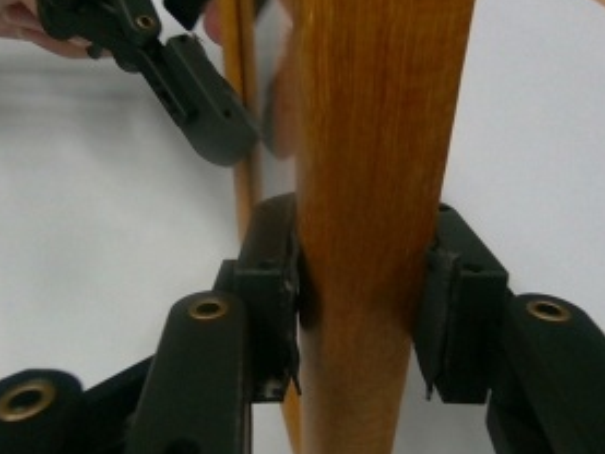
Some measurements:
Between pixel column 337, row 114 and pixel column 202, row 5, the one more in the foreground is pixel column 337, row 114.
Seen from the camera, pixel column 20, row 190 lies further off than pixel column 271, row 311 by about 16.5cm.
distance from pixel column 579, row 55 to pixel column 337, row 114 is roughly 32.2cm
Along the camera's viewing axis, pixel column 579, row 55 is 31.4cm out.
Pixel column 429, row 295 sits 8.5cm from the camera.
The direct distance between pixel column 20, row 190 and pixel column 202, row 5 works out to 13.3cm.
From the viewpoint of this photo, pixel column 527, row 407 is 6.9cm away.
